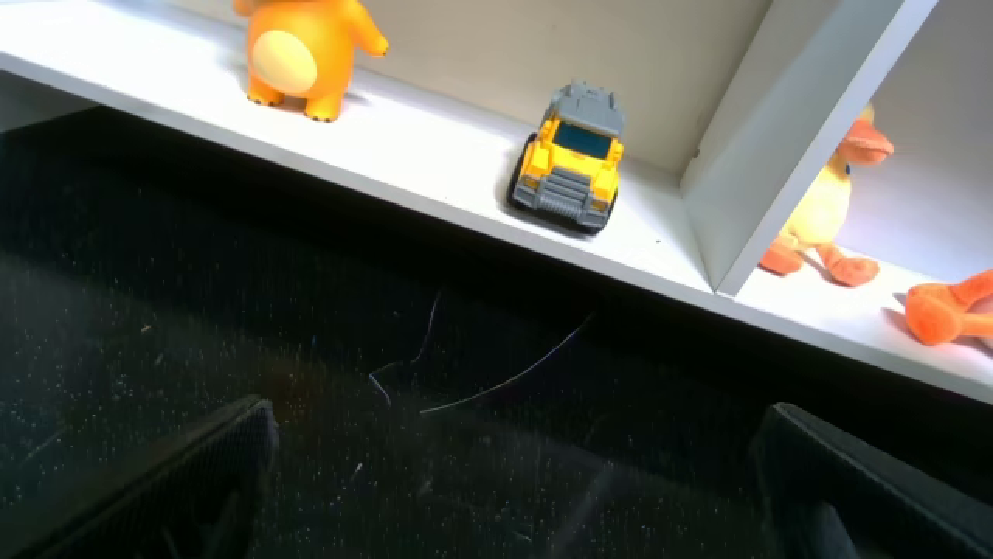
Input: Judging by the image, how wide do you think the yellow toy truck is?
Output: 55 mm
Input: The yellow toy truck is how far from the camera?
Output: 283 mm
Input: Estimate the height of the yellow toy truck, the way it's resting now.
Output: 70 mm
